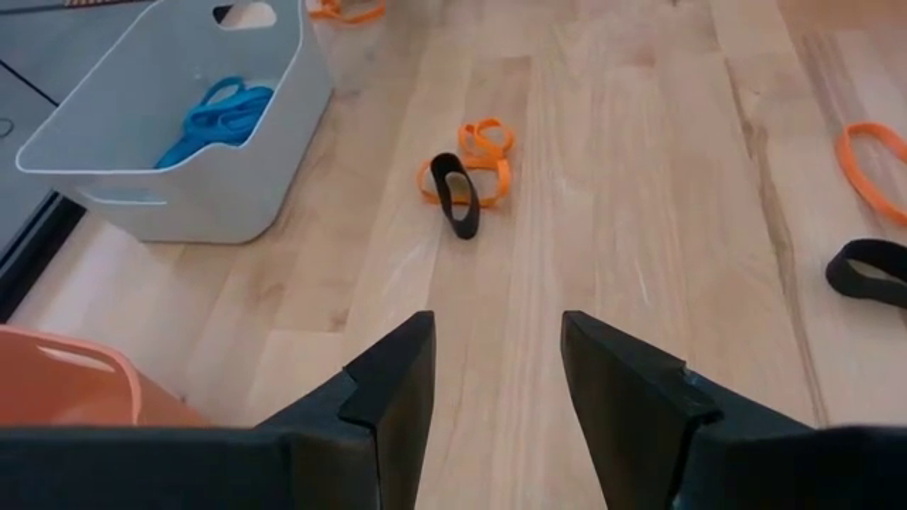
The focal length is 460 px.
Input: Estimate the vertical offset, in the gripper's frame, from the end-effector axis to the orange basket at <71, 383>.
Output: You'd move 91 millimeters down.
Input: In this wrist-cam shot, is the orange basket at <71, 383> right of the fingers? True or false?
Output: false
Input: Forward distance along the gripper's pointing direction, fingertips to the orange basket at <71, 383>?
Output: Around 110 millimeters to go.
